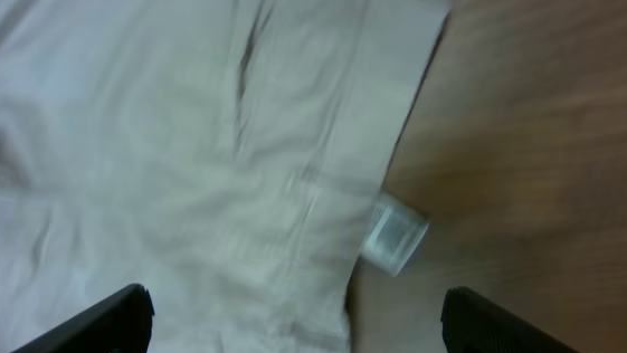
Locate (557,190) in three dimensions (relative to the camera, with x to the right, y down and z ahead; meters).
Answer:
(0.133, 0.008, 0.203)

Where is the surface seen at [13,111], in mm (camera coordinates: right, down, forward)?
(-270, -59, 311)

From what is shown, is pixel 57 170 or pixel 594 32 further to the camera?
pixel 57 170

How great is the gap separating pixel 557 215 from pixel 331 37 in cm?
16.5

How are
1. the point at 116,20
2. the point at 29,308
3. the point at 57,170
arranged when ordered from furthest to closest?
the point at 29,308, the point at 57,170, the point at 116,20

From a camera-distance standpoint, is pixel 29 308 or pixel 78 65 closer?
pixel 78 65

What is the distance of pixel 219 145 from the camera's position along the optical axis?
0.845 ft

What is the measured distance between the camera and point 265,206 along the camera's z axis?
0.25m

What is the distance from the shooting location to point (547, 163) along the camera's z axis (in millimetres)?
203

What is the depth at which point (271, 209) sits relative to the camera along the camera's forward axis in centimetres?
25.4

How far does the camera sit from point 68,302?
32.6 cm

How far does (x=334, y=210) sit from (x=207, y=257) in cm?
10.8

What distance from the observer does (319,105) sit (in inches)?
9.18

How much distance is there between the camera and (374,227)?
0.23 meters

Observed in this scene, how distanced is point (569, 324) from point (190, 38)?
298mm

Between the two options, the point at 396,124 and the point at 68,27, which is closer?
the point at 396,124

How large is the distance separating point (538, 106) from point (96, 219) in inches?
13.05

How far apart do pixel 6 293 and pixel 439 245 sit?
0.41 meters

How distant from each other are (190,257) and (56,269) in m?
0.15

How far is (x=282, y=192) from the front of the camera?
24.9 centimetres

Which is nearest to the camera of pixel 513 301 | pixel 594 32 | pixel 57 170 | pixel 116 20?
pixel 594 32

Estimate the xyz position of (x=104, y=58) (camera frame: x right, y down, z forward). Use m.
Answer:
(-0.164, -0.093, 0.275)

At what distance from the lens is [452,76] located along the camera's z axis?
20.9 centimetres
